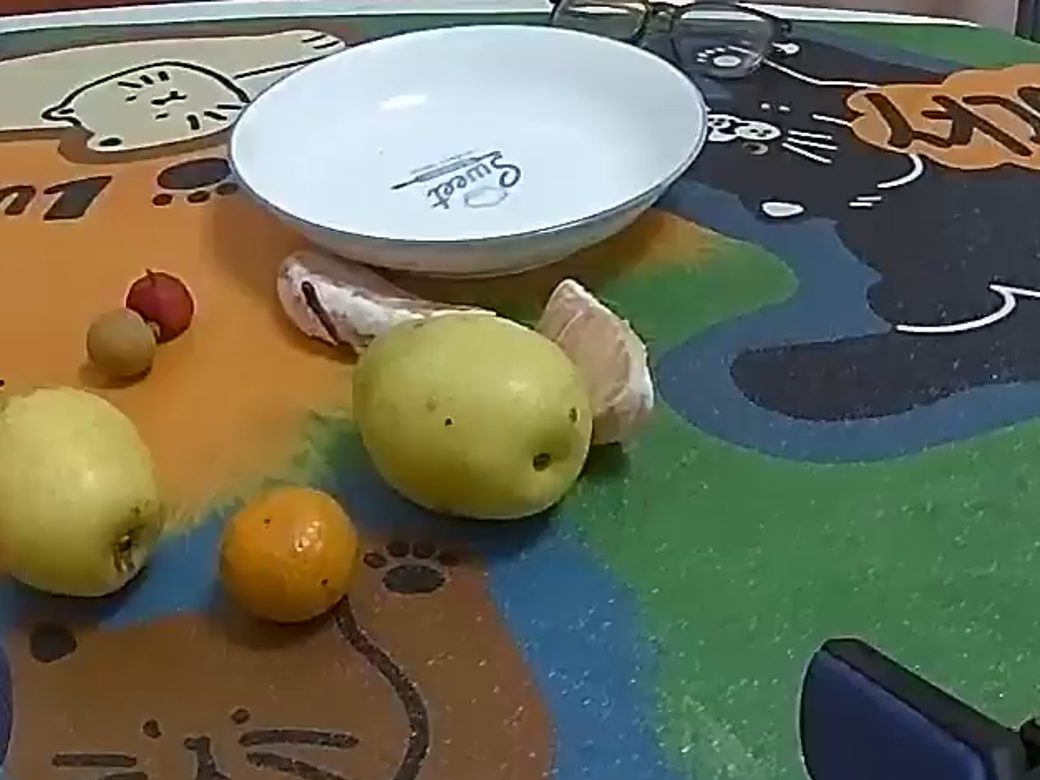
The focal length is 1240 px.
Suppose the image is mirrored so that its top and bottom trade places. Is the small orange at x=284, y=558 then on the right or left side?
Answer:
Left.
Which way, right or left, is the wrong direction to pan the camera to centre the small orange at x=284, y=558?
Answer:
Right.
